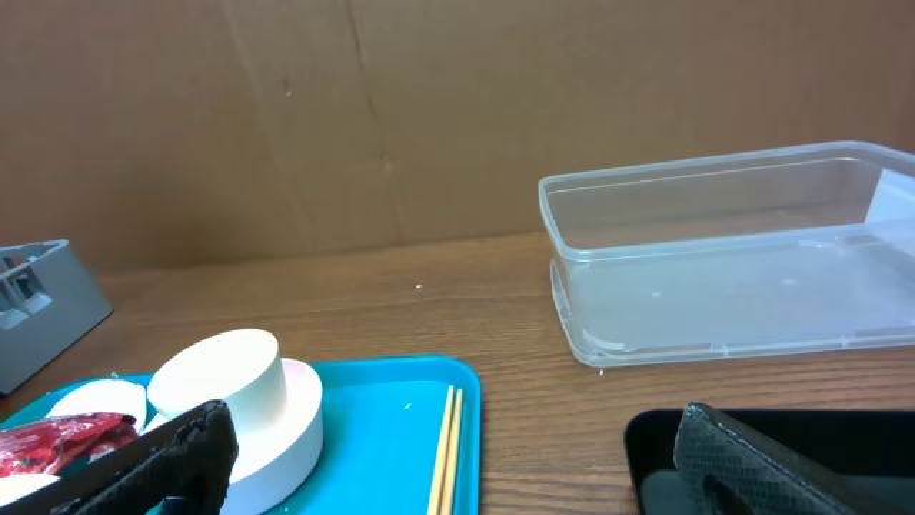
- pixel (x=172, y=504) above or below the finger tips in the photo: below
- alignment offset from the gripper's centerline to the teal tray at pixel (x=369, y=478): 56 mm to the left, 189 mm down
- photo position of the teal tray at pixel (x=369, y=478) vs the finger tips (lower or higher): lower
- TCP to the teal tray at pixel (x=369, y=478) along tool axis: 144 mm
